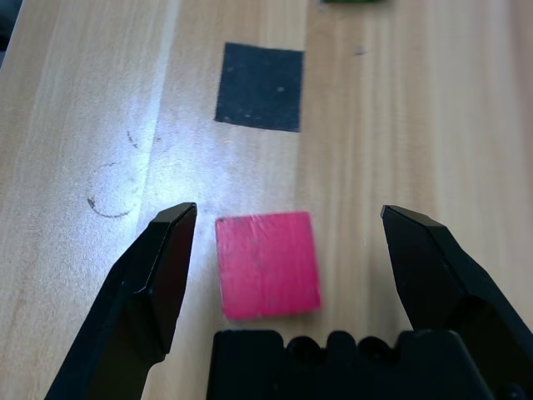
the red block_width - 39 millimetres
depth of the red block - 132 millimetres
